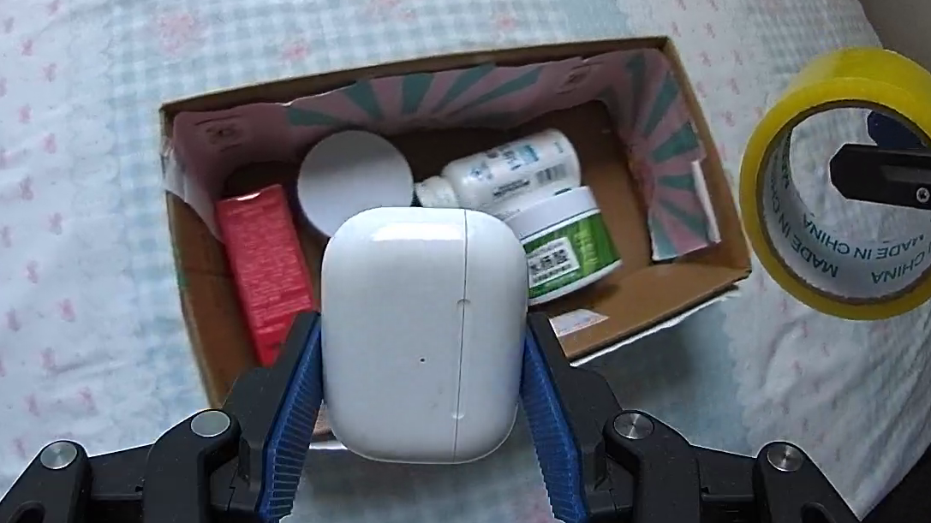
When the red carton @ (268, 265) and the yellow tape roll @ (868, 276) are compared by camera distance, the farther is the red carton.
